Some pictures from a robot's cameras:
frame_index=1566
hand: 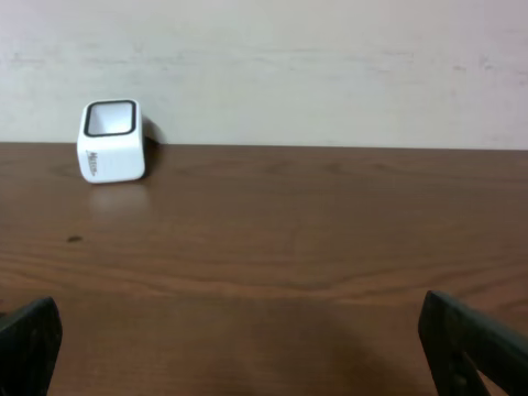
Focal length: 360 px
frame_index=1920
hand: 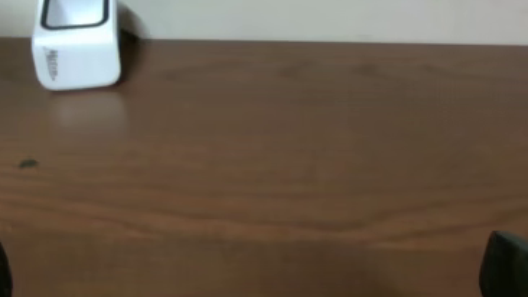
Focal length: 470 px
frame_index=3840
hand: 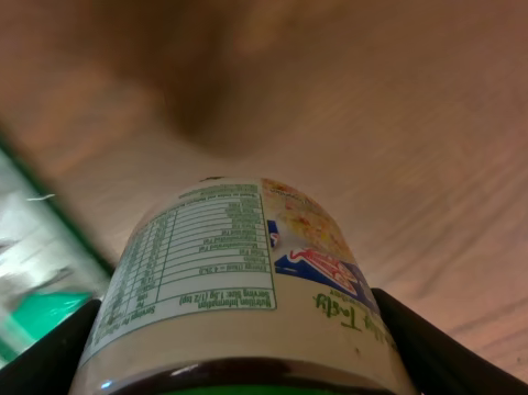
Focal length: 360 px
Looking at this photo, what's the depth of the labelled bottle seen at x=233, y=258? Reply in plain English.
About 71mm.
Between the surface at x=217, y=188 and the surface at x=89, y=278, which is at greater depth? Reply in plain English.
The surface at x=89, y=278 is the more distant one.
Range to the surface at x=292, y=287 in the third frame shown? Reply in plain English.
The surface at x=292, y=287 in the third frame shown sits about 68mm away.
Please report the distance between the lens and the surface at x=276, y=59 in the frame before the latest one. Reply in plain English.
Around 559mm.
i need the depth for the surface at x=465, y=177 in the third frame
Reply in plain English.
I'd estimate 219mm.
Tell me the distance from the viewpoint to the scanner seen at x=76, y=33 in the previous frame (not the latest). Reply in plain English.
I'd estimate 467mm.
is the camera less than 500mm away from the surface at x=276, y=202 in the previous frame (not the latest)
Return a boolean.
True
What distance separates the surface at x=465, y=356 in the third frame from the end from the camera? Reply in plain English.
It's roughly 83mm from the lens.
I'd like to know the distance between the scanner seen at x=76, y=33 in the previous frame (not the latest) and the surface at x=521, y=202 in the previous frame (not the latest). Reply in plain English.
Roughly 429mm.
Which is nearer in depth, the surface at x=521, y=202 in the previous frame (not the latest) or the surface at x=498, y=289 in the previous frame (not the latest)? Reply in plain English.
The surface at x=498, y=289 in the previous frame (not the latest), by the look of it.
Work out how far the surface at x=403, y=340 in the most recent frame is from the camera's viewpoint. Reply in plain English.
Roughly 72mm.
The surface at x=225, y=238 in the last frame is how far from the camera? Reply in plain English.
Somewhere near 76mm.
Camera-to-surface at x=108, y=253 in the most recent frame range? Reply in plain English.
I'd estimate 185mm.
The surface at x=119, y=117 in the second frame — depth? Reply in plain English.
About 451mm from the camera.
